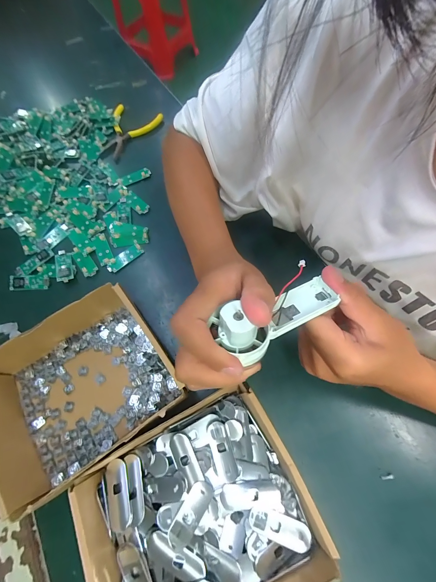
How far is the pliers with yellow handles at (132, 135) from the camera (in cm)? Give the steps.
Edges: (119, 103), (105, 156)
Actual span ≈ 9.3 cm
Apparent span = √((119 - 105)² + (156 - 103)²) = 55 px
Focal length ≈ 260 px
Distance from the camera = focal length · actual span / apparent span = 260 · 9.3 / 55 = 44.0 cm
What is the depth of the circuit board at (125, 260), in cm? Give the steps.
Edges: (107, 270), (140, 246)
Actual span ≈ 5.4 cm
Apparent span = √((140 - 107)² + (270 - 246)²) = 41 px
Distance from the camera = focal length · actual span / apparent span = 260 · 5.4 / 41 = 34.2 cm
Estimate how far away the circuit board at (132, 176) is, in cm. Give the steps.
Edges: (118, 184), (150, 171)
Actual span ≈ 5.4 cm
Apparent span = √((150 - 118)² + (184 - 171)²) = 35 px
Distance from the camera = focal length · actual span / apparent span = 260 · 5.4 / 35 = 40.1 cm
